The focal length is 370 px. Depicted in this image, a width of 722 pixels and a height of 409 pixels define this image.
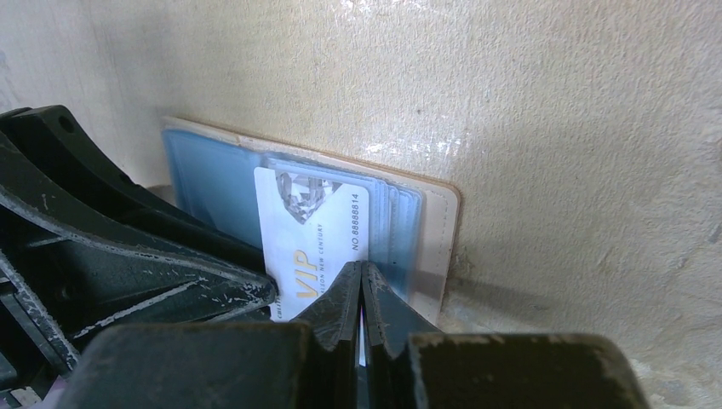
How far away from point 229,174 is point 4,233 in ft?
0.26

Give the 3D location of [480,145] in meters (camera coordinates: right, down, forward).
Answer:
(0.035, -0.020, 0.114)

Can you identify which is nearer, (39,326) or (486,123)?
(486,123)

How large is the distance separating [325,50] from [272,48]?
0.03 m

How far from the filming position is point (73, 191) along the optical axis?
0.498ft

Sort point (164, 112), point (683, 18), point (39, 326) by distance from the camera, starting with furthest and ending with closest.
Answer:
point (164, 112)
point (39, 326)
point (683, 18)

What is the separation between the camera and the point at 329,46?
0.413 ft

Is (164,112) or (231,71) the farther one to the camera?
(164,112)

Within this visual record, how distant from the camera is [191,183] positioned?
0.643ft

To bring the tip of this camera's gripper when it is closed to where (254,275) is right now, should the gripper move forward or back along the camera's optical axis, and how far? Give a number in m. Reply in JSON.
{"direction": "forward", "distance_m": 0.022}

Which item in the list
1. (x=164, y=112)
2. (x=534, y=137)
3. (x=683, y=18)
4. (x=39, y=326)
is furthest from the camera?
(x=164, y=112)

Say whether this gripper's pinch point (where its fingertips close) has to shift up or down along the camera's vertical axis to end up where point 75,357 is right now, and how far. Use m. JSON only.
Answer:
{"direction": "down", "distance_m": 0.033}

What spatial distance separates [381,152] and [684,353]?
0.368 ft

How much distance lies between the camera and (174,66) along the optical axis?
0.17 meters

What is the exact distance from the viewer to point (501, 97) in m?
0.10

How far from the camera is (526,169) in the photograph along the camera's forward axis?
0.359 feet

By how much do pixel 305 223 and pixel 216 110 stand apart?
69mm

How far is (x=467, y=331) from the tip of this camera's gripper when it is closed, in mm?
48

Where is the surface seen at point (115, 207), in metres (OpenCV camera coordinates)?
(-0.110, -0.001, 0.159)

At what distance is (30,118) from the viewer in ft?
0.46

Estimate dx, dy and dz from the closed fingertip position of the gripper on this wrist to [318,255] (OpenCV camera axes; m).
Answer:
(-0.020, -0.006, 0.013)

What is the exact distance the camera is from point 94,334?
15.0cm

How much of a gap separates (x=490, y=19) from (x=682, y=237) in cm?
7.6

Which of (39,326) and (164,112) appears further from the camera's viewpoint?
(164,112)

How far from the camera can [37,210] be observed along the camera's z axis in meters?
0.12

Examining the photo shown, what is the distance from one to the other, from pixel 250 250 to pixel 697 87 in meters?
0.17

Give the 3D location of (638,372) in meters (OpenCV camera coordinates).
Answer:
(0.088, 0.053, 0.119)
